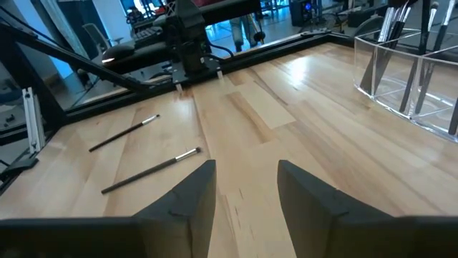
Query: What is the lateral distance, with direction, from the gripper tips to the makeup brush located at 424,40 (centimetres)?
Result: Best guess: 23.4 centimetres right.
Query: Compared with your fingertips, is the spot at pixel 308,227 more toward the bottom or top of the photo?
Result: The spot at pixel 308,227 is nearer the bottom of the photo than the fingertips.
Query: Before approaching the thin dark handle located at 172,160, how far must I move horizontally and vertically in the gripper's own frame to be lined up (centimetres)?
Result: Shift 8.6 centimetres left and 9.8 centimetres down.
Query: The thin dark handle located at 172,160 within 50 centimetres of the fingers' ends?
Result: yep
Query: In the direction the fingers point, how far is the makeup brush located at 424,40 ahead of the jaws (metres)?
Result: Estimated 0.211 metres.
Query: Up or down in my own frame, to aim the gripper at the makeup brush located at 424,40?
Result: It's up.
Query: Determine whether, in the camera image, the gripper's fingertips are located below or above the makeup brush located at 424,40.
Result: The gripper's fingertips appear below the makeup brush located at 424,40 in the camera image.
